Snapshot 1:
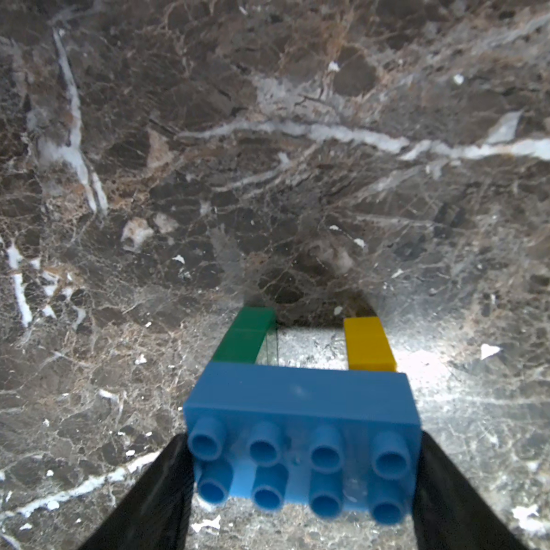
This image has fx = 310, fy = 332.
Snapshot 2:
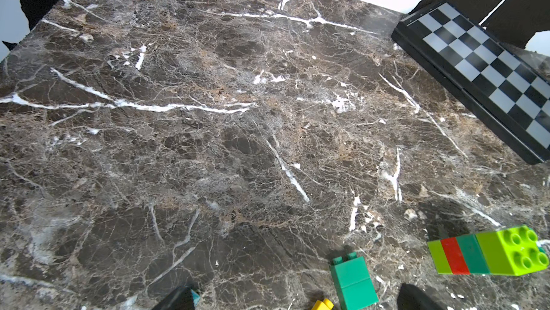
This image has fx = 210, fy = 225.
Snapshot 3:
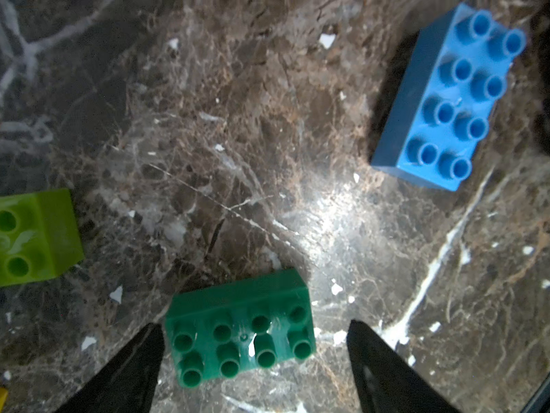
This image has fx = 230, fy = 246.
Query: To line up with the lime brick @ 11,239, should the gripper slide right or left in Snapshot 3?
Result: left
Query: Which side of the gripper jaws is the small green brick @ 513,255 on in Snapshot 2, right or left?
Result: right
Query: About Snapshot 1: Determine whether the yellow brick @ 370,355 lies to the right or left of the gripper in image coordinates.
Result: right
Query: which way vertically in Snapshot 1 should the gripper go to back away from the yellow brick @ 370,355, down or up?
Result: down
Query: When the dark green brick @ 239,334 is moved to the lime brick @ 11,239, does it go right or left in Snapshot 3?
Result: left
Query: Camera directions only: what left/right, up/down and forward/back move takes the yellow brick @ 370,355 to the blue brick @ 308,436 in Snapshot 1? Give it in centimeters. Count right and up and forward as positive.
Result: -2.3, -1.3, -2.6
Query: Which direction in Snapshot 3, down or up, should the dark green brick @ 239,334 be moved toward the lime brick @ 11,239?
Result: up
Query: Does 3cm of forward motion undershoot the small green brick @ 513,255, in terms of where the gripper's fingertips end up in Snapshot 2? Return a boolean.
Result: True
